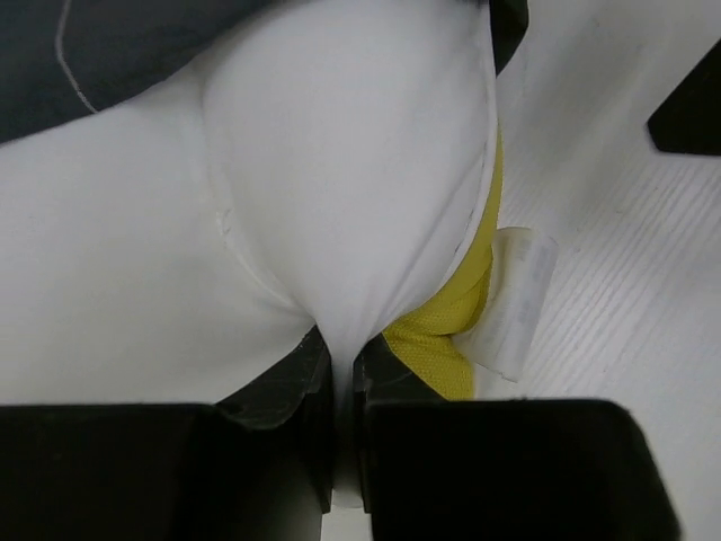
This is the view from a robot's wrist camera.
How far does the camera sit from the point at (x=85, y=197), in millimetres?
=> 227 mm
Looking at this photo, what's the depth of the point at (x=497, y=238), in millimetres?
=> 190 mm
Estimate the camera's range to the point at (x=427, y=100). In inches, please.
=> 5.6 in
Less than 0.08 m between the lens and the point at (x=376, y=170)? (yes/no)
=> No
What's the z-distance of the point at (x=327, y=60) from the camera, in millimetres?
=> 152 mm
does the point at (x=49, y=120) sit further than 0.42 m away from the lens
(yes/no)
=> No
